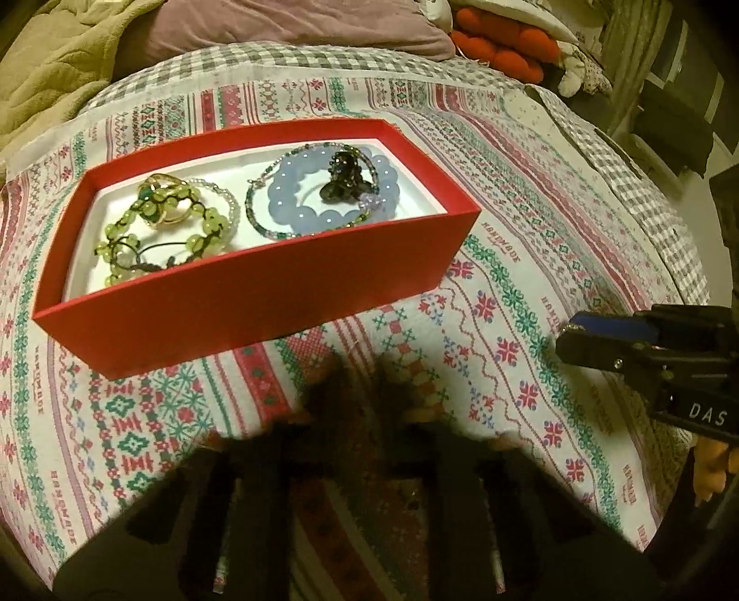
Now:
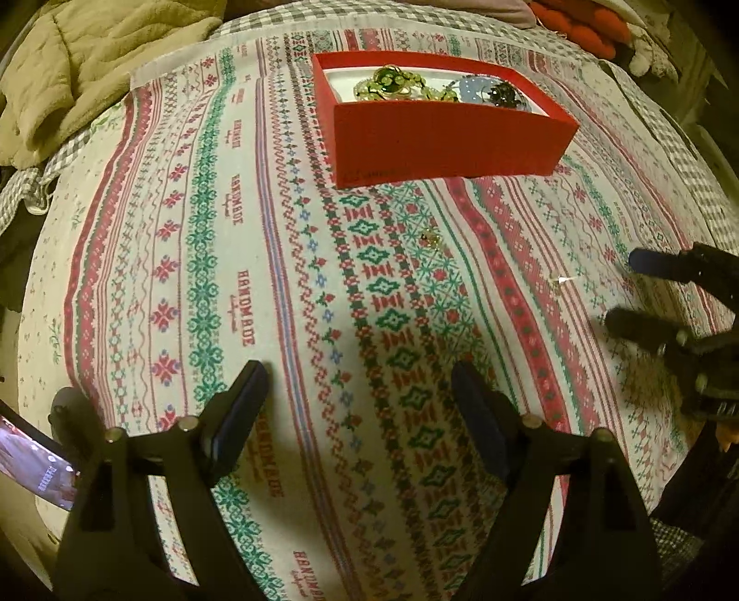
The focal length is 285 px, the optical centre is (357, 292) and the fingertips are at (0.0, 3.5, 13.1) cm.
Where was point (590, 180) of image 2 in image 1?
[506, 272]
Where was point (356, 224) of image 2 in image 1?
[126, 439]
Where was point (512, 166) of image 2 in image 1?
[364, 296]
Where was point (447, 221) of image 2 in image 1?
[232, 430]
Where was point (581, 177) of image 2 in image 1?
[489, 275]
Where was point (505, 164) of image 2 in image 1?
[350, 297]
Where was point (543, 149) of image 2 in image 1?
[420, 255]
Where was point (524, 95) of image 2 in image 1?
[399, 164]
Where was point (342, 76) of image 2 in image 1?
[127, 193]
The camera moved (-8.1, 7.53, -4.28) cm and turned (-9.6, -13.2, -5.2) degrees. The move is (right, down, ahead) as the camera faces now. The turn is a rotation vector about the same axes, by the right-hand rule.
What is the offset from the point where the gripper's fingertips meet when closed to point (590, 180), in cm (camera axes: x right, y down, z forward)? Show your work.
Match in image 1: (506, 272)
Lens distortion: too large to triangulate
Depth by eye ≈ 18.1 cm
Right of the camera ≈ 21.5 cm
Down from the camera ≈ -10.3 cm
From the fingertips = (right, down, depth) - fingertips = (21.5, -10.3, 18.1) - (0.0, 3.5, 13.1) = (21.5, -13.8, 5.0) cm
Between the fingers? no
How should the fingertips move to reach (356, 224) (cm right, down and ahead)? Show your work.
Match in image 1: (126, 439)
Lens distortion: too large to triangulate
Depth by eye ≈ 15.0 cm
Right of the camera = (x - centre x) · depth / focal length = (356 - 357) · 15.0 / 285 = -0.1 cm
Down from the camera = (y - centre y) · depth / focal length = (224 - 292) · 15.0 / 285 = -3.6 cm
From the fingertips = (right, down, depth) - fingertips = (-0.1, -3.6, 15.0) - (0.0, 3.5, 13.1) = (-0.1, -7.1, 1.9) cm
Between the fingers? no
